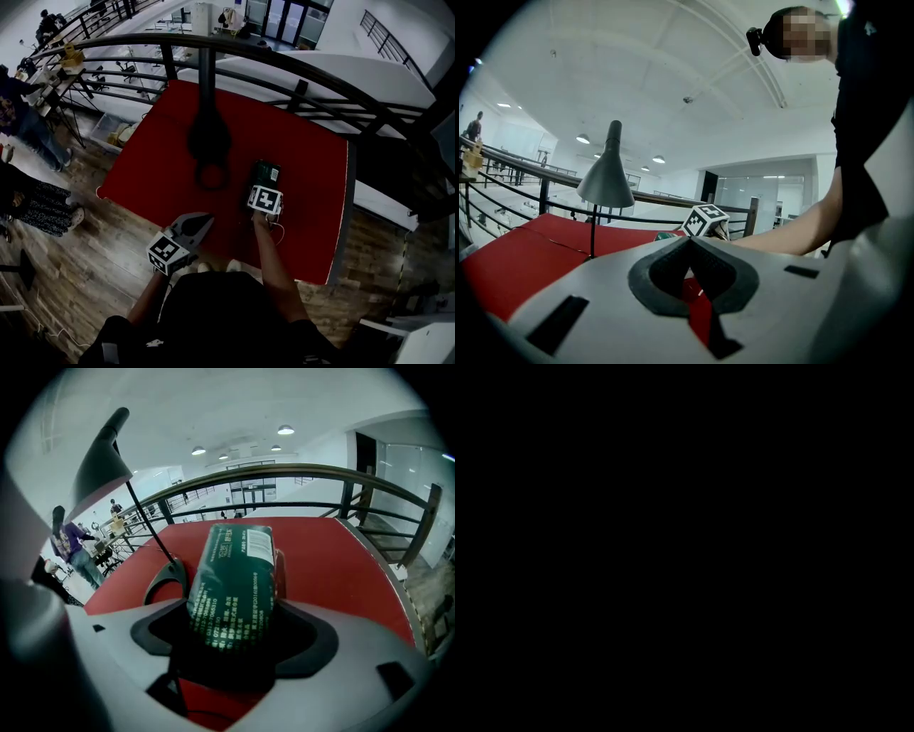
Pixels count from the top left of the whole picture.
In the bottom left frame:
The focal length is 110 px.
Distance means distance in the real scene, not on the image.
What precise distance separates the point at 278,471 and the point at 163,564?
71.7 centimetres

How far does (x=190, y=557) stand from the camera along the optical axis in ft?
1.35

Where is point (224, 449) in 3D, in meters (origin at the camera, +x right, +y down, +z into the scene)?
(-0.200, -5.528, 4.821)

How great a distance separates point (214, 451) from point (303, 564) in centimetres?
746.8

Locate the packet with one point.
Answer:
[233, 577]

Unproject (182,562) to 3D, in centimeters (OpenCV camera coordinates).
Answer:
(-16.2, 5.5, 35.6)

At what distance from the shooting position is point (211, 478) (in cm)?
59.1

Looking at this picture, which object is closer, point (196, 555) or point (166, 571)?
point (166, 571)

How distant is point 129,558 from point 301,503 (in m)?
1.10

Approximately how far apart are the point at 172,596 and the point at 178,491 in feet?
2.41

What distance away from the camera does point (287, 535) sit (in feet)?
1.37

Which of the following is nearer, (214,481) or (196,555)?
(196,555)

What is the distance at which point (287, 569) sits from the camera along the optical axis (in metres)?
0.28

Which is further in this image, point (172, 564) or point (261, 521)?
point (261, 521)

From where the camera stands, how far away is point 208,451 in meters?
4.99

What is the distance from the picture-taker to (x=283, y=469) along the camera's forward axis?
45.4 centimetres

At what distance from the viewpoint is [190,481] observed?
646mm

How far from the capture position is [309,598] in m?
0.20
